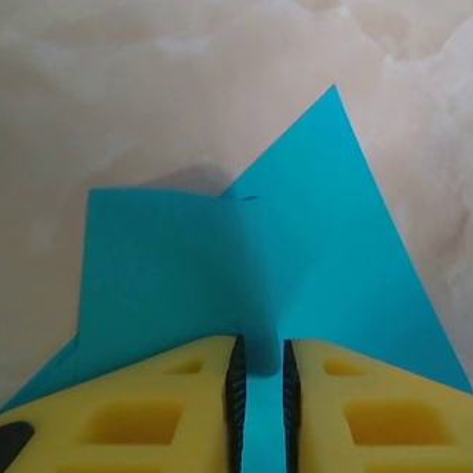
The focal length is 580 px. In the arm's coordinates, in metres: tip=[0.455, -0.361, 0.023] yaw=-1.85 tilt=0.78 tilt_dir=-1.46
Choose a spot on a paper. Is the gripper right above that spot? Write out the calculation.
Paper: pixel (239, 252)
Going straight down, the gripper lands at: (248, 356)
Offset right in the picture ≈ -0.002 m
Offset up in the picture ≈ 0.019 m
Picture right, in the arm's axes = (cos(yaw), sin(yaw)) = (cos(-1.85), sin(-1.85)) = (-0.276, -0.961)
Picture up, in the arm's axes = (-sin(yaw), cos(yaw)) = (0.961, -0.276)
Move = offset right × picture right + offset up × picture up = -0.002 × (-0.276, -0.961) + 0.019 × (0.961, -0.276) = (0.019, -0.003) m
New position = tip + move = (0.455, -0.361) + (0.019, -0.003) = (0.474, -0.364) m
Distance to move = √(0.019² + (-0.003)²) = 0.019 m
Lined up (within 0.02 m)? 0.019 < 0.02, so yes
